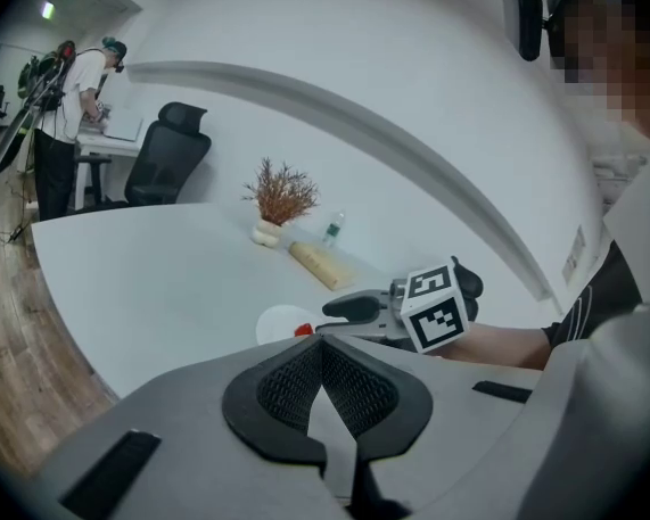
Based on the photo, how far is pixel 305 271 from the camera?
0.54m

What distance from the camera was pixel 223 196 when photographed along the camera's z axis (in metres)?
0.96

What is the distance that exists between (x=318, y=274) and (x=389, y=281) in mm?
587

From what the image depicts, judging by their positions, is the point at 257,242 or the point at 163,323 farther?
the point at 257,242

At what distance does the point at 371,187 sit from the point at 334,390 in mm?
997

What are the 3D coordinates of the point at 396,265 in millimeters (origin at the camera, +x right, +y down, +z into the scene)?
(453, 38, 1050)

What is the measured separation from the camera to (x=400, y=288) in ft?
0.73

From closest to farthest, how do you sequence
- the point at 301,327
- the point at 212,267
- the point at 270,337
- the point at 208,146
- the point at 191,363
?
the point at 191,363
the point at 270,337
the point at 301,327
the point at 212,267
the point at 208,146

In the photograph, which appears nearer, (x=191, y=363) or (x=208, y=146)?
(x=191, y=363)

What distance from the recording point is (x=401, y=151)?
0.84 metres

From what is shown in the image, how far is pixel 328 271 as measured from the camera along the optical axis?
520mm

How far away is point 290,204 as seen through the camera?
51.5 cm

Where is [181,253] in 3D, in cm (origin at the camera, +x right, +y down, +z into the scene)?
(-29.2, -1.1, 28.7)

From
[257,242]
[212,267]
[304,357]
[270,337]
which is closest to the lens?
[304,357]

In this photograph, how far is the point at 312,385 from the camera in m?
0.09

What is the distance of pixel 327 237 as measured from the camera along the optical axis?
0.96 metres

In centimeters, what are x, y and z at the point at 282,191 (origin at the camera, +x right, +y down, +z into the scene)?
(-12.1, -19.9, 46.7)

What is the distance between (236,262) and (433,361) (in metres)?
0.40

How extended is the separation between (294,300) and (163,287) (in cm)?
25.1

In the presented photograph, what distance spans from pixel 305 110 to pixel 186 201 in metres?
1.01

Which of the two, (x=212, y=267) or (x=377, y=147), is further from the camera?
(x=377, y=147)

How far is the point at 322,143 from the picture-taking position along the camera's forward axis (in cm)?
85.4

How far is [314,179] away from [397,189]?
0.48 metres
